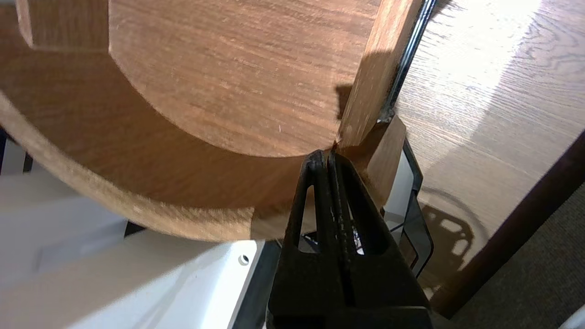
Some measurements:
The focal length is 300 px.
which of the point at (142, 26) and the point at (476, 192) does the camera see from farther away
The point at (476, 192).
distance camera the point at (18, 46)
Report lengths in mm.
225 millimetres.
Give the depth of the point at (175, 180) relative to the camera. Report lengths in mm.
211 millimetres.
From the point at (142, 26), how far is the point at (262, 144)? Report lengths in mm.
157 millimetres.
how about the point at (510, 66), is it farther than 900 millimetres from the camera
Yes or no?
No.
Estimate depth: the point at (456, 249). Report lengths in mm.
740 millimetres.
